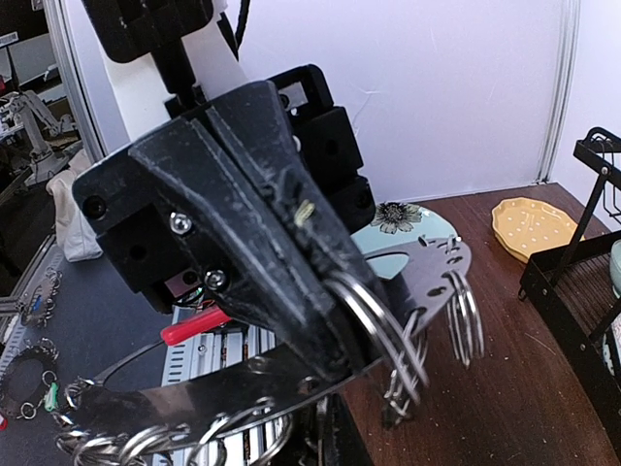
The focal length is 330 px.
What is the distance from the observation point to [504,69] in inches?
22.01

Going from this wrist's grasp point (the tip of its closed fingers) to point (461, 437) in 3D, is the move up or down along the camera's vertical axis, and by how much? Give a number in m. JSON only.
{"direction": "down", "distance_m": 0.170}

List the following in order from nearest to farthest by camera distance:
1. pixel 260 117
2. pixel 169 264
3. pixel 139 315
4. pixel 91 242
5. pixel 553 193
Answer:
1. pixel 260 117
2. pixel 169 264
3. pixel 139 315
4. pixel 91 242
5. pixel 553 193

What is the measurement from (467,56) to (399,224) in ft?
1.20

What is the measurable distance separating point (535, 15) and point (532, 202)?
1.340ft

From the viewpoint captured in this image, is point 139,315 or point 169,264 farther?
point 139,315

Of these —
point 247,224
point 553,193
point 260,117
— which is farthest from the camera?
point 553,193

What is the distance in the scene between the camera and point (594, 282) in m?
0.41

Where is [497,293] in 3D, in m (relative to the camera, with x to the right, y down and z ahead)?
(0.271, 0.095, 0.435)

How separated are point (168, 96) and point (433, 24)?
585 millimetres

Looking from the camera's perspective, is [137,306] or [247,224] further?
[137,306]

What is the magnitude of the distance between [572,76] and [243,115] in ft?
2.73

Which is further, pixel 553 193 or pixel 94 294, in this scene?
pixel 553 193

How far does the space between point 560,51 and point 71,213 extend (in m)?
1.10

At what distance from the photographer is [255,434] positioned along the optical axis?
1.032 ft

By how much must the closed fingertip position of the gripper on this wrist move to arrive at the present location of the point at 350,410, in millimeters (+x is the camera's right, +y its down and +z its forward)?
(38, 146, 238)

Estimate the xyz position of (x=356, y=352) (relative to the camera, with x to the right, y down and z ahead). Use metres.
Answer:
(0.006, 0.017, 0.044)

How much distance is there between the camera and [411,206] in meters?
0.59

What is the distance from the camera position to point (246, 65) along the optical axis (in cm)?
51.8

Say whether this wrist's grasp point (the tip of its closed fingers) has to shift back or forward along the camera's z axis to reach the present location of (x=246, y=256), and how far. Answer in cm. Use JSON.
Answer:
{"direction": "back", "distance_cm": 4.3}

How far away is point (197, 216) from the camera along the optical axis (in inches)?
2.45

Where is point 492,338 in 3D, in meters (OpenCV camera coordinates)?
(0.235, 0.144, 0.379)

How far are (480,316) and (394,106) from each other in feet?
1.35

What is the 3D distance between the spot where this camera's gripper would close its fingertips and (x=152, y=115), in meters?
0.12

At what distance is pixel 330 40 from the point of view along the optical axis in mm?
510

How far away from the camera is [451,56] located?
542 millimetres

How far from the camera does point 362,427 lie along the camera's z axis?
0.31 meters
